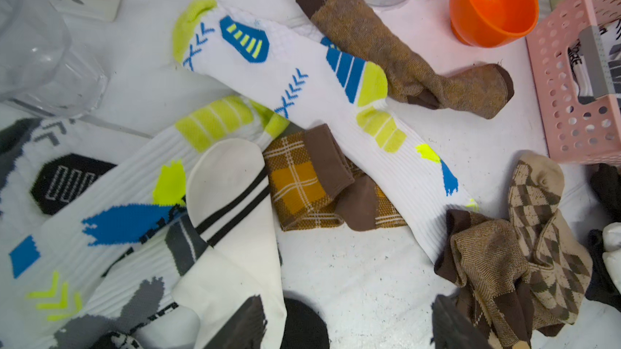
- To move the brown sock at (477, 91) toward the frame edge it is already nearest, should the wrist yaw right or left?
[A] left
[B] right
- A
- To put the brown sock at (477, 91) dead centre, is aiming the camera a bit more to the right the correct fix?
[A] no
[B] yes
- B
